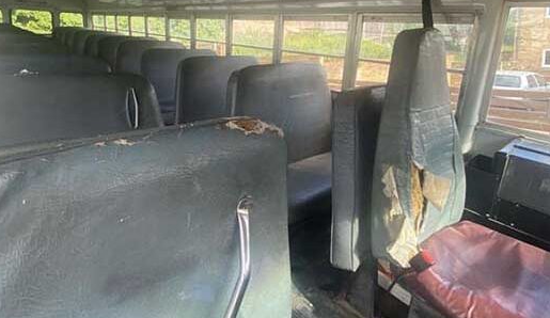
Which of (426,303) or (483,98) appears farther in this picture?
(483,98)

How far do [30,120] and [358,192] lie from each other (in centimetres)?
129

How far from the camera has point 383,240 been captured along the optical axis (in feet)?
4.78

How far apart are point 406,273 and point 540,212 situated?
1.04 meters

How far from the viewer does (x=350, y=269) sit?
155 centimetres

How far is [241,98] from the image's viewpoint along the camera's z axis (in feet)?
7.26

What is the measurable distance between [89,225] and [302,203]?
1.61m

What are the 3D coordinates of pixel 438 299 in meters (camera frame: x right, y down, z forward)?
(0.54, 0.46, 1.36)

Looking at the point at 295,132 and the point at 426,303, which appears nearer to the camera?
the point at 426,303

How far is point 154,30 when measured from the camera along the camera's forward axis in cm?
716

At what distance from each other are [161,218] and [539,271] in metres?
1.44

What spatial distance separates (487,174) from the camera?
2.31 metres

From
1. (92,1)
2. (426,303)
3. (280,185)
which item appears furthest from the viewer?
(92,1)

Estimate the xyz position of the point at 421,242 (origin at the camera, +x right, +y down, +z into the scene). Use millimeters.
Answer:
(541, 311, 1517)

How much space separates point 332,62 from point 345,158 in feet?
6.91

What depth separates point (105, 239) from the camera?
50 cm

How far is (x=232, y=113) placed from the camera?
223 cm

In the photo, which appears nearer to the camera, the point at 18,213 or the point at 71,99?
the point at 18,213

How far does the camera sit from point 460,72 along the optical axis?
101 inches

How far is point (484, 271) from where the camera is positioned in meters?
1.46

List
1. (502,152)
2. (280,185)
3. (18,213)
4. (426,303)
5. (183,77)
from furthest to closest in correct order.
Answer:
1. (183,77)
2. (502,152)
3. (426,303)
4. (280,185)
5. (18,213)

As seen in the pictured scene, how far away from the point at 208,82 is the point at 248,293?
2.30m

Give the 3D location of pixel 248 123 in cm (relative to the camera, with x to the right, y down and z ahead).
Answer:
(-5, -7, 69)
